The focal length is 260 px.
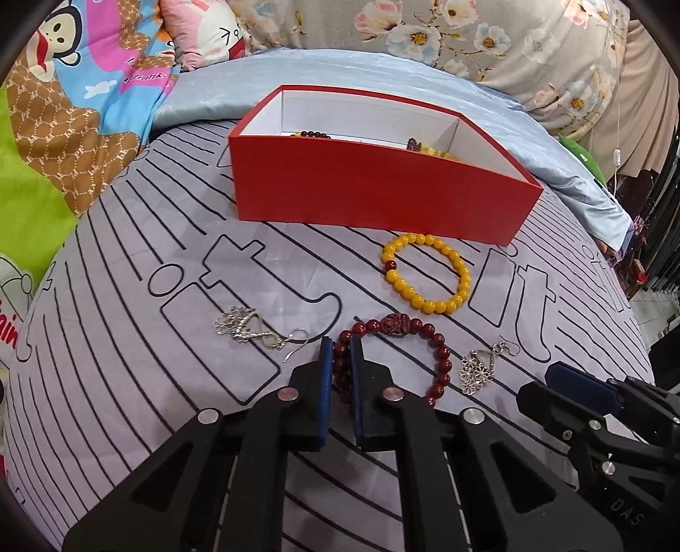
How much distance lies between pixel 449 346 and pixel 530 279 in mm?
114

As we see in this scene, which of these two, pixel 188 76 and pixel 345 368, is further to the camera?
pixel 188 76

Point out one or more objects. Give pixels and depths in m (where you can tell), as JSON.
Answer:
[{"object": "red box", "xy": [374, 192], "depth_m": 0.162}, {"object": "yellow bead bracelet", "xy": [426, 272]}, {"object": "dark red bead bracelet", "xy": [428, 344]}, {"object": "pale blue pillow", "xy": [340, 72], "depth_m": 0.479}]

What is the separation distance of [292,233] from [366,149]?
0.247 ft

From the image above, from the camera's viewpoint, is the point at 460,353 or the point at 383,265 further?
the point at 383,265

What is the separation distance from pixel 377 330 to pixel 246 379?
0.235 ft

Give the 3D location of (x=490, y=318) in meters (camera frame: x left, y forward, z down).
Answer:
(-0.100, 0.152, 0.028)

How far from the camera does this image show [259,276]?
0.151 m

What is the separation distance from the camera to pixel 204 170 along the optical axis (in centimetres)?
21.7

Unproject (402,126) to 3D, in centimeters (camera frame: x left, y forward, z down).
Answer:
(-7.8, 28.4, -18.7)

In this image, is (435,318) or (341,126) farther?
(341,126)

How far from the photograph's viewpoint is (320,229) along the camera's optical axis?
18.1 cm

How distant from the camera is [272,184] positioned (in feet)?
0.508

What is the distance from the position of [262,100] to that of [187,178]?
10.1 cm

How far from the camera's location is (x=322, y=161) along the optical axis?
0.469 feet

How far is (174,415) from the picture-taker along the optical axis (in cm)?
9.4

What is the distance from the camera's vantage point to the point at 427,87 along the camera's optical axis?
1.758 ft

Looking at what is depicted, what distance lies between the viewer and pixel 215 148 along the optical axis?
0.811 feet
